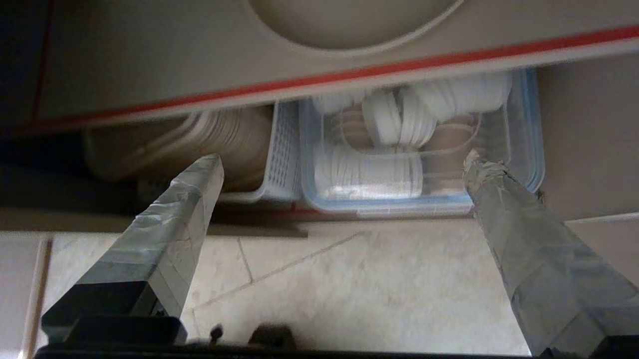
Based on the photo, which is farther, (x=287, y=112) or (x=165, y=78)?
(x=287, y=112)

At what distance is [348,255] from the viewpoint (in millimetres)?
736

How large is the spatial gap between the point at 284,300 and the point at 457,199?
50.9 centimetres

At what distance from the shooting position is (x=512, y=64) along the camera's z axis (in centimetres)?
22.2

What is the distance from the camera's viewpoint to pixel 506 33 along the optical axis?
0.227m

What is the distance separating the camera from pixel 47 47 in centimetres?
37.8

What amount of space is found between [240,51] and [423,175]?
27.9 centimetres

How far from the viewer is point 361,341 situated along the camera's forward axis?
2.264 ft

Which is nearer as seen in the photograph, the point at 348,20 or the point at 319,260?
the point at 348,20

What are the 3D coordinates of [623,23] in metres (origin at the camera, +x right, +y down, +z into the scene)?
(0.193, -0.101, 0.204)

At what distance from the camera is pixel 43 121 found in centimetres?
36.0

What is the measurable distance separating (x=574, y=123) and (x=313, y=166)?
31.6 cm

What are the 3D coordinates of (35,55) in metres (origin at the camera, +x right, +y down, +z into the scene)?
(-0.345, -0.153, 0.382)

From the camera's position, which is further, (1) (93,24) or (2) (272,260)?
(2) (272,260)

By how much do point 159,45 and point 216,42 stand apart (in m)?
0.068

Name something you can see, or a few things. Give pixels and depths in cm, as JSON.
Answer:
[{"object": "white basket", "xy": [282, 150], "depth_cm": 56.1}, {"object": "dish", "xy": [349, 30], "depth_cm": 26.5}]

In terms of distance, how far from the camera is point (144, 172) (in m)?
0.456

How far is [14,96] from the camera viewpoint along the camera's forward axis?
381 millimetres
